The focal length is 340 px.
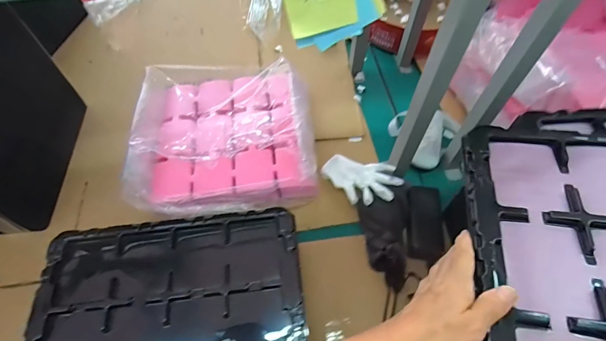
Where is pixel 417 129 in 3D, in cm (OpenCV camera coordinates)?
(18.7, -6.6, 55.1)

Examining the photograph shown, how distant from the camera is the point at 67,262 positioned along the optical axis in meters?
0.49

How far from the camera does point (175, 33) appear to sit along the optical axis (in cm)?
89.5

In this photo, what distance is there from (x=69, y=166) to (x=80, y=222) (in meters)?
0.13

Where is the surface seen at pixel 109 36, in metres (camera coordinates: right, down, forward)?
(-0.527, -0.364, 0.916)

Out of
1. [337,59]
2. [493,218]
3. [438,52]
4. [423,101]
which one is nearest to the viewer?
[493,218]

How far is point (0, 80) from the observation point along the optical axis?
604mm

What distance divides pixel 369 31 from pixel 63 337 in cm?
88.9

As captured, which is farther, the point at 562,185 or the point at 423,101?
the point at 423,101

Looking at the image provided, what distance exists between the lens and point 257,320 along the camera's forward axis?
2.254 ft

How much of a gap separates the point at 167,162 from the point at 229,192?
14.7cm

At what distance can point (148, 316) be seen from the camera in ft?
1.85

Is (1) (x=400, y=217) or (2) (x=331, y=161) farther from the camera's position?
(2) (x=331, y=161)

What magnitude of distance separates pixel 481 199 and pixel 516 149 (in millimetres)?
90

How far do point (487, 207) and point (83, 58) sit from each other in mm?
983

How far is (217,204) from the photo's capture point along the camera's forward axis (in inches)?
24.60

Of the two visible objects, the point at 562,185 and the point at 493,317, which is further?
the point at 562,185

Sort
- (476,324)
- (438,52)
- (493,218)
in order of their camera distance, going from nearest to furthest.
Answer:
(476,324) < (493,218) < (438,52)

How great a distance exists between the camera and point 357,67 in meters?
0.83

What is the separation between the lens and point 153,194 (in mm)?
627

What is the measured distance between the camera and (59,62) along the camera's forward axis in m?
0.83

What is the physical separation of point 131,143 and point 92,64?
17.80 inches

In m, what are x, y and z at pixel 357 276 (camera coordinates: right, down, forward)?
(0.102, 0.201, 0.638)
